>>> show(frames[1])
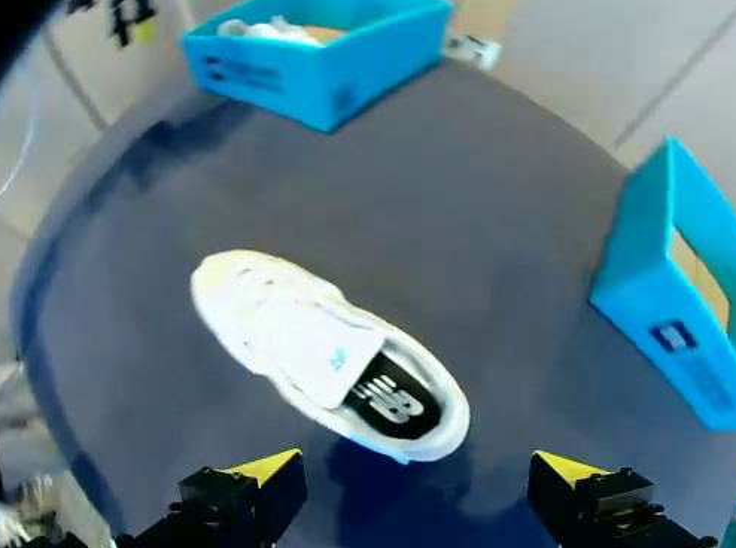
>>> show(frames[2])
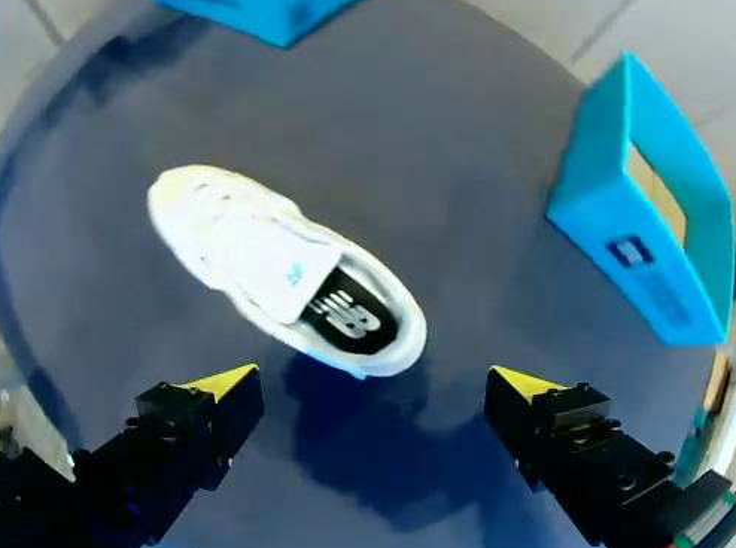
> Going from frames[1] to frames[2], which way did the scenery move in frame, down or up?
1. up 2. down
1
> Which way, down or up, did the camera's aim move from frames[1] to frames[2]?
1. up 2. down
2
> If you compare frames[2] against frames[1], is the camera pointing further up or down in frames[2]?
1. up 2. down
2
